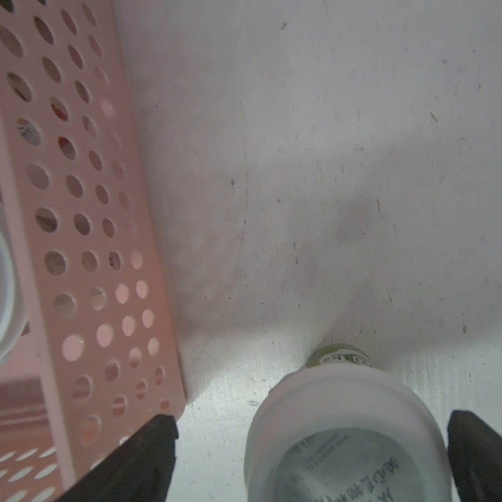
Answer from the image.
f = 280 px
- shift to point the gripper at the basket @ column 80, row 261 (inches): left: 3.3 and up: 1.6
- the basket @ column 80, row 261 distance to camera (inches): 4.1
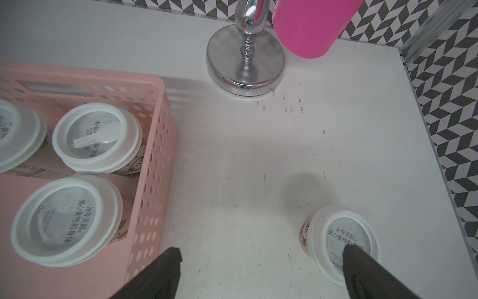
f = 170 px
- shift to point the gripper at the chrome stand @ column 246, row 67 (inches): left: 0.5 and up: 3.4
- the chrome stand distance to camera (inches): 11.9
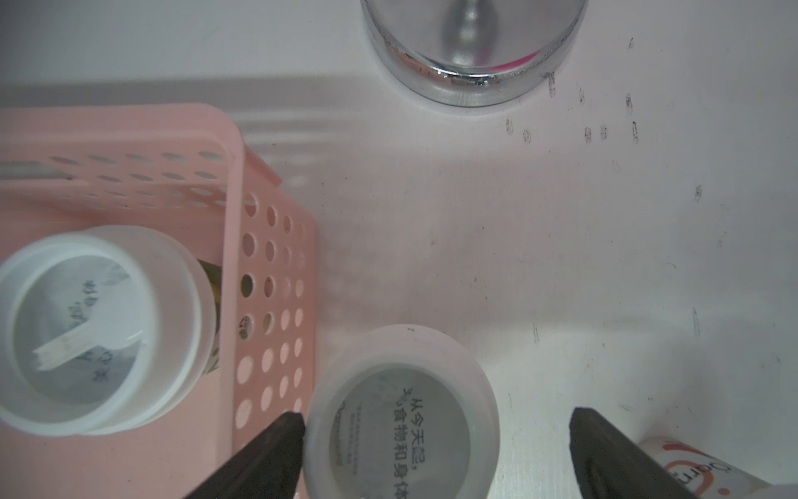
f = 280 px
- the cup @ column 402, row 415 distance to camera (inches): 3.8
